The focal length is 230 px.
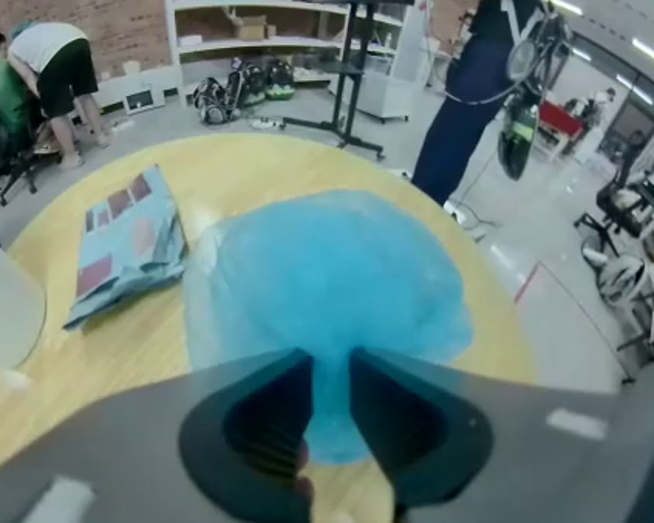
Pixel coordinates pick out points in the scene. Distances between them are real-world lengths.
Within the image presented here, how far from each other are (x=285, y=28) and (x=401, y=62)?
6.022 ft

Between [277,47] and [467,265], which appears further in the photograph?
[277,47]

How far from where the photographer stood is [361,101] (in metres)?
2.11

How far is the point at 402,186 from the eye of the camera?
0.928ft

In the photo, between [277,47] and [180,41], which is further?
[277,47]

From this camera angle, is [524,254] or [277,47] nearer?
[524,254]

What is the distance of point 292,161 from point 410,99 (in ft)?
8.34

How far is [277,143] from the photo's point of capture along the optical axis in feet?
0.99

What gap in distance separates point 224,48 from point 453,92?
8.773 ft

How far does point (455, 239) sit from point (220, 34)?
124.00 inches

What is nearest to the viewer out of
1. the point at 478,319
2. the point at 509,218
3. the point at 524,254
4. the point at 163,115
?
the point at 478,319

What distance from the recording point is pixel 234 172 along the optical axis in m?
0.26

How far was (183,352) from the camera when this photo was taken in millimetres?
148

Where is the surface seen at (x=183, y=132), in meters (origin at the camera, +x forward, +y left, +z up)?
(1.570, 1.207, 1.049)

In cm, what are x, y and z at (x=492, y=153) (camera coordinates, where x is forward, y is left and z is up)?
(218.4, -192.9, 119.5)

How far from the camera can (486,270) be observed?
22.5cm

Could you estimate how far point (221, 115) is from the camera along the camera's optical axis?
159.7 centimetres

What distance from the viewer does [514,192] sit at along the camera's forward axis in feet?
5.74

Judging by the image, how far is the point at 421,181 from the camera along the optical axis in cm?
110.4

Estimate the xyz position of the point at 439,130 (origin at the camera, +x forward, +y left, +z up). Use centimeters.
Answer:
(91.4, -52.9, 59.4)

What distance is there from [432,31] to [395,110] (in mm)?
3199

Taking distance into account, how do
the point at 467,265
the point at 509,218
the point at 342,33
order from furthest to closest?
the point at 342,33
the point at 509,218
the point at 467,265

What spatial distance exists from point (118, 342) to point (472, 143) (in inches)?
49.55
